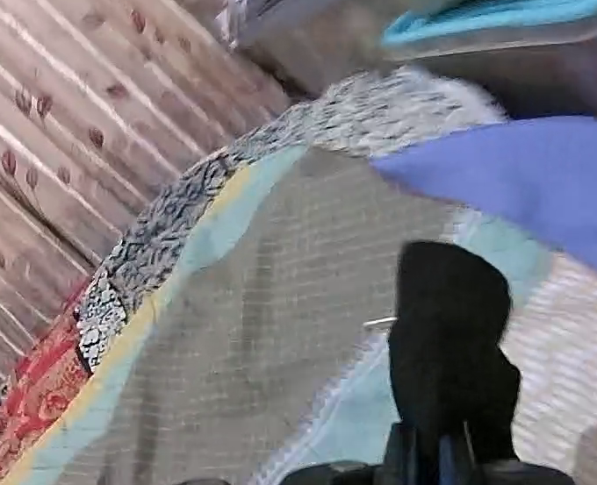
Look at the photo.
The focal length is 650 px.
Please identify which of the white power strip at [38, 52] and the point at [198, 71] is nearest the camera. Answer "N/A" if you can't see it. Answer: N/A
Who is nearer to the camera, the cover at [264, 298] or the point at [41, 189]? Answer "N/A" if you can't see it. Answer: cover at [264, 298]
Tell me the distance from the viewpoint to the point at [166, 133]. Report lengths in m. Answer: 1.35
